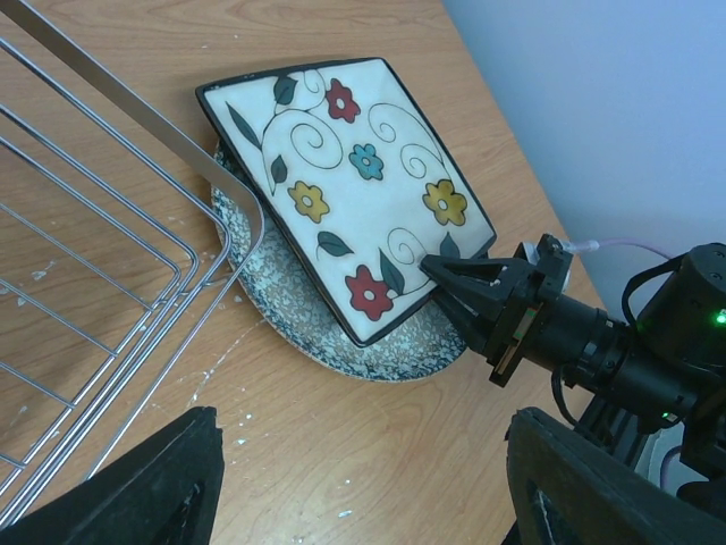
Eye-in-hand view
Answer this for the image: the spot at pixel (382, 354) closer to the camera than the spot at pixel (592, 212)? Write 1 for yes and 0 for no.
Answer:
1
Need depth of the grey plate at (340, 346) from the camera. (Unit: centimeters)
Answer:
About 32.4 centimetres.
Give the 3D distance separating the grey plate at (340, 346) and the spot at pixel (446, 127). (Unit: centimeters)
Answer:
About 31.6 centimetres.
